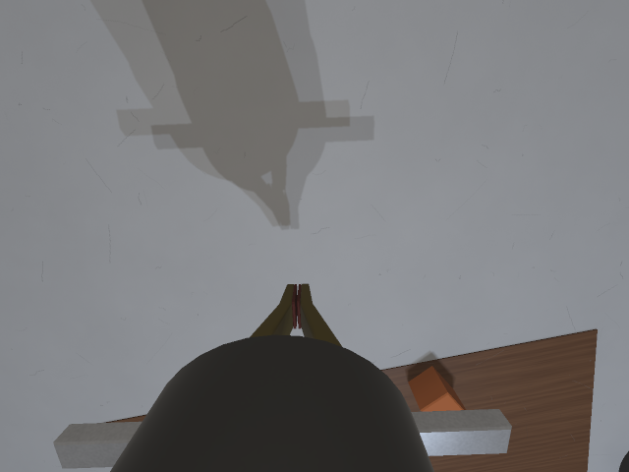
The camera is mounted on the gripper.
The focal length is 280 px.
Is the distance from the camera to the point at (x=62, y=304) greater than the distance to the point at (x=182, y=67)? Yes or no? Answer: Yes
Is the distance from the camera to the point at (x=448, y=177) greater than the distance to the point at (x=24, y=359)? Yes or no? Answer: No
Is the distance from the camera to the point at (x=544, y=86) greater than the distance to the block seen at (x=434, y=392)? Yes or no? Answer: No
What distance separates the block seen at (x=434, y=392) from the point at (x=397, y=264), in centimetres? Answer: 10.0 centimetres
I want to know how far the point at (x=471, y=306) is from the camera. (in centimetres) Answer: 21.6 centimetres
